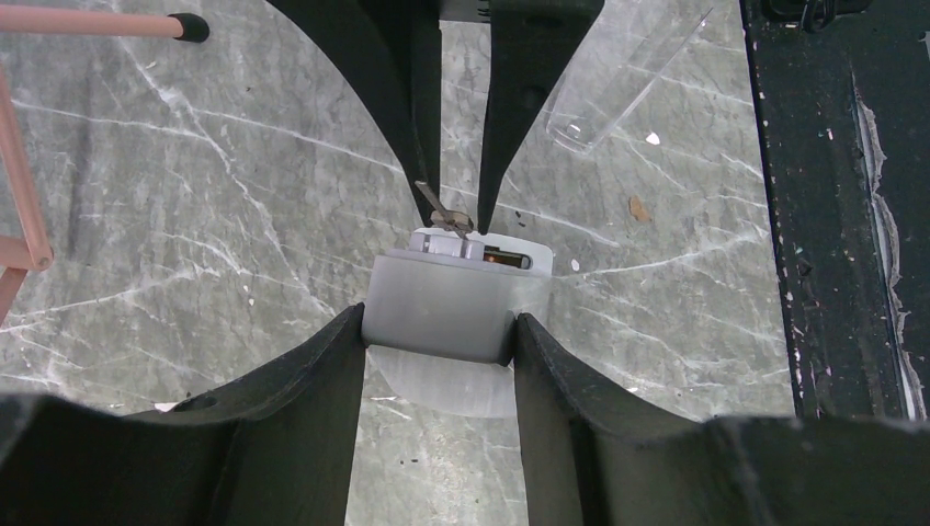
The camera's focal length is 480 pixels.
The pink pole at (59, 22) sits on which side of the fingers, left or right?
left
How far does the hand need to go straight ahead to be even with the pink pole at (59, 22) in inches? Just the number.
7.5
